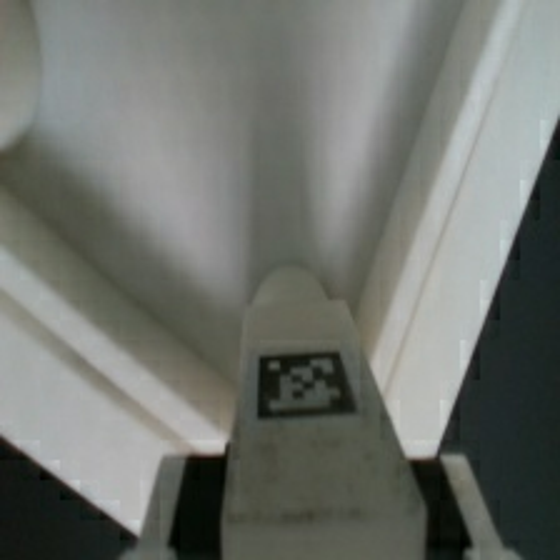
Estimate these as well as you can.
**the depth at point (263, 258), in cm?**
~14.1 cm

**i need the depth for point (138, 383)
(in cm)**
~12.1 cm

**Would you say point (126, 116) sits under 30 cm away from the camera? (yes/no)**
yes

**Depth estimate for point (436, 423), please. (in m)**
~0.128 m

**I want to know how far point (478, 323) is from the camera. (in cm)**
~12.5 cm

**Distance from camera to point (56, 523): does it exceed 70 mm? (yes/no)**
yes

